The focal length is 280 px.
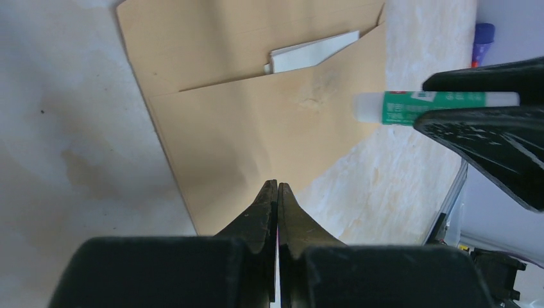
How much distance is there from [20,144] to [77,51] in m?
0.036

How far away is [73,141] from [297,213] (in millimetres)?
84

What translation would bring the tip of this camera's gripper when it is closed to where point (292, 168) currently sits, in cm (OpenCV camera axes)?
(1.1, -0.9, 4.4)

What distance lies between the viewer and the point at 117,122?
0.353 feet

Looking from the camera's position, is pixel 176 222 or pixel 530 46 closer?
pixel 176 222

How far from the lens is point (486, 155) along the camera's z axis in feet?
0.467

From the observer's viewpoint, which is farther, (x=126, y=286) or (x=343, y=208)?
(x=343, y=208)

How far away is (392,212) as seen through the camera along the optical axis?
14.35 inches

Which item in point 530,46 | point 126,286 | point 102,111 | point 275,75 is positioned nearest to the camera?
point 126,286

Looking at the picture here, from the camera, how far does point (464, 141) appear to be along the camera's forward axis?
0.139m

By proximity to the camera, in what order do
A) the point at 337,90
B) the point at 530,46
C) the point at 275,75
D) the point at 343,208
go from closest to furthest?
the point at 275,75
the point at 337,90
the point at 343,208
the point at 530,46

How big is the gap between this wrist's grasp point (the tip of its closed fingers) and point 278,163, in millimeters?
34

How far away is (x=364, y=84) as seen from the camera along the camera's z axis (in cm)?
23.8

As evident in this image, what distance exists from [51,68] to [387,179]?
0.321 m

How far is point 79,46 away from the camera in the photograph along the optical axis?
95 mm

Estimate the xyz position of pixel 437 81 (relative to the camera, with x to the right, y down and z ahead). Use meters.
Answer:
(0.087, -0.039, 0.148)

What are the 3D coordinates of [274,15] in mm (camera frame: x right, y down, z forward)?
(-1, -78, 155)

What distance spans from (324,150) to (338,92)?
0.046 m

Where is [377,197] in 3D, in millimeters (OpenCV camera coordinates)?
(116, 50, 318)

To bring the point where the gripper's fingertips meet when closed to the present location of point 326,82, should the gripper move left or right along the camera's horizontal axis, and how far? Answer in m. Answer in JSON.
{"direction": "right", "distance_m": 0.036}

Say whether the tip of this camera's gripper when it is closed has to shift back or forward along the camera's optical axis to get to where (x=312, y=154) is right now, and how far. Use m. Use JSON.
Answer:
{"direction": "forward", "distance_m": 0.057}

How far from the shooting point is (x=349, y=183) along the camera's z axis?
0.854 feet

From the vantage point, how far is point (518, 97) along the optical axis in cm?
13.0

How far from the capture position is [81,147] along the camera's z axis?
0.101 m

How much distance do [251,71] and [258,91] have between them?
0.46 inches

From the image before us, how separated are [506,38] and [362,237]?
0.542 meters
